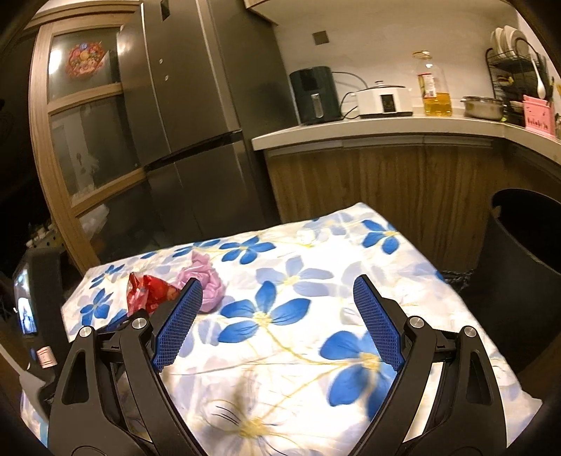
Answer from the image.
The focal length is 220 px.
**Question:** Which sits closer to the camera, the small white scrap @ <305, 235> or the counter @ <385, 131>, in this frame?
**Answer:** The small white scrap.

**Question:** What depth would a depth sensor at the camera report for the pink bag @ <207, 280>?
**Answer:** 10.0 in.

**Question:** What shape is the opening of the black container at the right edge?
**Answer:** Round

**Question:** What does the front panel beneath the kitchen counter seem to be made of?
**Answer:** Brown wood or wood-look panelling

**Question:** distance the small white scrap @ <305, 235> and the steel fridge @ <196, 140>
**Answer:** 25.2 in.

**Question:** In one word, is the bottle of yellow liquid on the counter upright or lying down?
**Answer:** Upright

